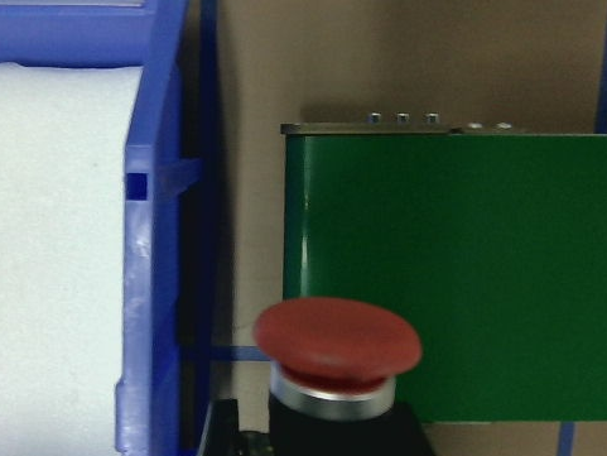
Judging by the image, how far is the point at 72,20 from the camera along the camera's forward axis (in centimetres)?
28.5

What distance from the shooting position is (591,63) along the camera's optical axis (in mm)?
359

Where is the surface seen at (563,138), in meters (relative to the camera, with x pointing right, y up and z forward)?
(0.128, 0.044, 0.294)

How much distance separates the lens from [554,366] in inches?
12.34

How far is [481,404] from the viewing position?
1.032 ft

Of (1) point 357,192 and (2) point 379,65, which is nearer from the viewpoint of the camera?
(1) point 357,192

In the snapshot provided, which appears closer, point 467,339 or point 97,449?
point 467,339

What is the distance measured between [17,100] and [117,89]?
57 millimetres

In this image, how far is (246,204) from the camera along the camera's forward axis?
363 millimetres

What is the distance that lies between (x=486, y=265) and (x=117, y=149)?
20.8 cm

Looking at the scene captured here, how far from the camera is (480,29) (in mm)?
353

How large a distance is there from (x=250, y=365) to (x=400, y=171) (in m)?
0.167

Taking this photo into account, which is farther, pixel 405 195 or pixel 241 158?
pixel 241 158

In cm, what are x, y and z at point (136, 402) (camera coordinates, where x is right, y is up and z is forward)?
(-6.9, -7.2, 23.8)

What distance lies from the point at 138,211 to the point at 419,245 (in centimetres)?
14.6

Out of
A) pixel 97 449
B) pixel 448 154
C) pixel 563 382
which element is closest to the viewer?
pixel 448 154

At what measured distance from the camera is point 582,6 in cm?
35.3

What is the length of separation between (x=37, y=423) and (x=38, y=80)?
0.203m

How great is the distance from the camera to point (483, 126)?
362 mm

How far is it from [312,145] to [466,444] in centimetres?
23.7

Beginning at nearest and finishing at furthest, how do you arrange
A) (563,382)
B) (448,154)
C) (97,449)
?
(448,154), (563,382), (97,449)

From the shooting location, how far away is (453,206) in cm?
29.8

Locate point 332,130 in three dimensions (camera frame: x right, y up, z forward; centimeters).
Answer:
(1.4, 4.8, 28.9)
